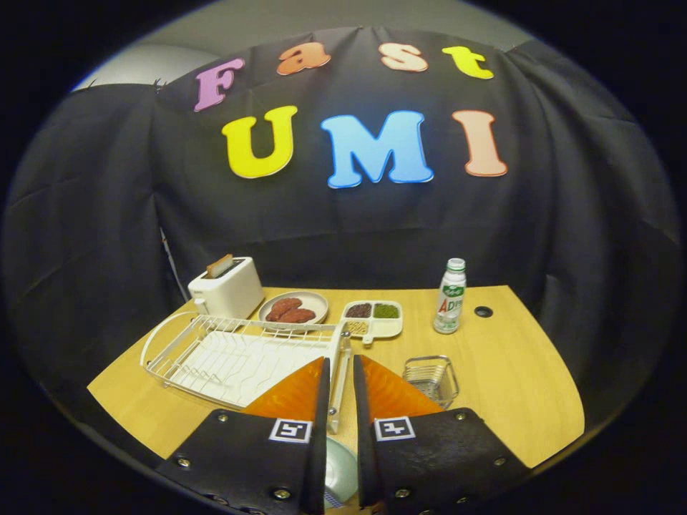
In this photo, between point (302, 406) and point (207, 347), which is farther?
point (207, 347)

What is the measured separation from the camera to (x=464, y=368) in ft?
1.210

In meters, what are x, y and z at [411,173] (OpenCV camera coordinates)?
(0.217, -0.310, 0.685)

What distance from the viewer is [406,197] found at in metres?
0.716

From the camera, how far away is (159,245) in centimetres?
81.9

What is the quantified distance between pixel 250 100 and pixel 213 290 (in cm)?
78.4

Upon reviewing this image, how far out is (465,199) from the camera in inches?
27.03

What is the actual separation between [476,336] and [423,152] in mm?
632

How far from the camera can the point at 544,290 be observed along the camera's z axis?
63.7 cm

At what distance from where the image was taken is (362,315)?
577 millimetres

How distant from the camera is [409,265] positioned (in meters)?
0.795

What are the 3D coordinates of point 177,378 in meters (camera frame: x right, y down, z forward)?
(-0.369, 0.301, 0.352)

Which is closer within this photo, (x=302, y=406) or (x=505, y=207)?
(x=302, y=406)

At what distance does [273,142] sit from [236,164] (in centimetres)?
16.7

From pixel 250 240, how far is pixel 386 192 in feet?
1.718

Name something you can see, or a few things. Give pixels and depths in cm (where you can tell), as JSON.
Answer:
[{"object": "white wire dish rack", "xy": [237, 353]}, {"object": "pale green plate", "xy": [338, 469]}, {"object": "small wire basket", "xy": [430, 376]}, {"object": "white toaster", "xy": [227, 287], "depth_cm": 53.6}, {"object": "counter", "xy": [509, 386], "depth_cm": 28.3}, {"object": "white bottle", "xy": [450, 296], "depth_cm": 44.6}]

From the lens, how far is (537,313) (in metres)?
0.667
